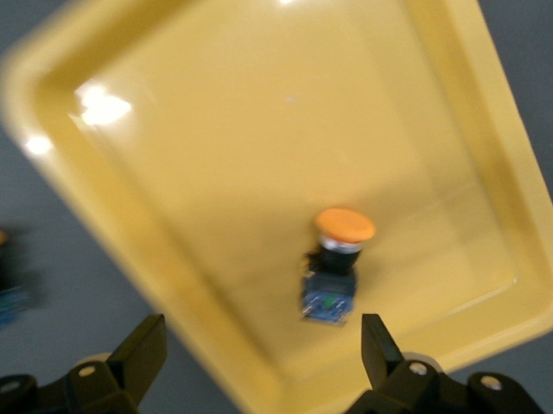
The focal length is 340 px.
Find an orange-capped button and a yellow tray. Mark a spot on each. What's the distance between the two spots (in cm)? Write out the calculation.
Orange-capped button: pixel (344, 224), depth ≈ 22.6 cm
Yellow tray: pixel (196, 127), depth ≈ 22.5 cm
Difference across the image ≈ 11.9 cm
Depth difference = 22.6 - 22.5 = 0.1 cm
Straight-line distance = sqrt(difference across the image^2 + depth difference^2) = sqrt(11.9^2 + 0.1^2) = 11.9 cm
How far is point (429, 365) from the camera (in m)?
0.104
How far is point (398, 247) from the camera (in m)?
0.250
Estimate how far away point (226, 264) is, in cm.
25.9
